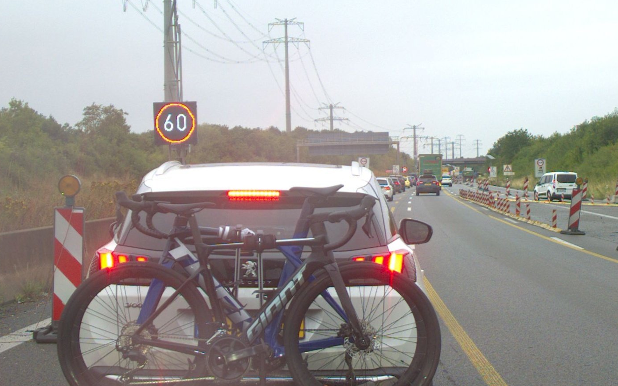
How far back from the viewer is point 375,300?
7143 mm

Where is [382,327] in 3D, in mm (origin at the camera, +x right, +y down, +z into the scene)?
(344, 623, 7080)

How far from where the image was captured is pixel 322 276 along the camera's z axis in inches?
257

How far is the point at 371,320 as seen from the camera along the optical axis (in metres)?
7.14

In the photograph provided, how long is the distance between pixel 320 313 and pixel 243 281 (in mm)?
385

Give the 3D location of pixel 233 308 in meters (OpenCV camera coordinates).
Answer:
(-0.33, 0.51, 6.70)

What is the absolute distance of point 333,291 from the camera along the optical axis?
648cm

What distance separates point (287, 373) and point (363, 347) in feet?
1.48

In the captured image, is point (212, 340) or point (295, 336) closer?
point (212, 340)

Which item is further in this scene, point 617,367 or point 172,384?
point 617,367

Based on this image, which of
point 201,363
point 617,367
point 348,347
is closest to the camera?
point 201,363

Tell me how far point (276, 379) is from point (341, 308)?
561mm

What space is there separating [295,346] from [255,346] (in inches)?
13.7

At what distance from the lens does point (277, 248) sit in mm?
6506

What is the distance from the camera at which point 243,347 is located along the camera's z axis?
697cm

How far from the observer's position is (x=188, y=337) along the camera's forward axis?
714 cm

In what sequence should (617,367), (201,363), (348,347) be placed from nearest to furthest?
(201,363) < (348,347) < (617,367)

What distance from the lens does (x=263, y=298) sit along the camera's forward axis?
7032mm

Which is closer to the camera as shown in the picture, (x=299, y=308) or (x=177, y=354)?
(x=299, y=308)

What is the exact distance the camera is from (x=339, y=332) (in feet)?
23.1

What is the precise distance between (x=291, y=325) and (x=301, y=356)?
1.20 ft

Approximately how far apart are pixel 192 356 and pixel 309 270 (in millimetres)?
640

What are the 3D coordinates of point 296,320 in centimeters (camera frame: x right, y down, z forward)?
(-6, 59, 706)
